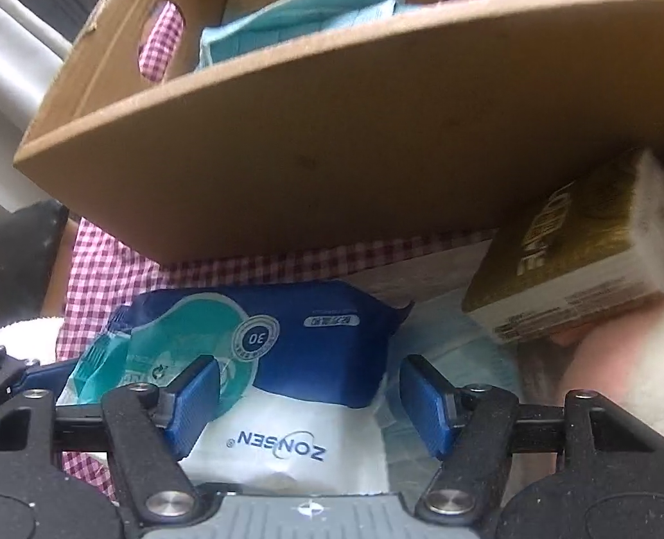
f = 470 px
Operator: Which one is farther, camera-wise: the pack at x=263, y=358 or the gold-brown carton at x=572, y=262?
Robot: pack
Operator: What's the depth to point x=628, y=255? (Unit: mm) A rough figure will do. Leave out the unit.
Robot: 107
Operator: Which is further off, point x=97, y=520 or the pale blue folded cloth at x=302, y=18?
Robot: pale blue folded cloth at x=302, y=18
Operator: Guess how far point x=603, y=88 is from the lens. (Unit: mm) A rough figure will do. Leave out the unit.
Robot: 123
Operator: Okay, point x=130, y=8 versus point x=361, y=181: which one's closer to the camera?
Robot: point x=361, y=181
Operator: What's the range from the camera to point x=375, y=64? (Unit: mm) A rough figure will do. Leave out the unit.
Robot: 128
Operator: How far does the camera sit from point x=629, y=22? (Unit: mm) A rough figure will do. Leave out the unit.
Robot: 99
Operator: Next, the distance between the gold-brown carton at x=572, y=262 and the pack at x=263, y=358. (Unit: mm) A rough figure will do. Leave out the unit.
Robot: 96
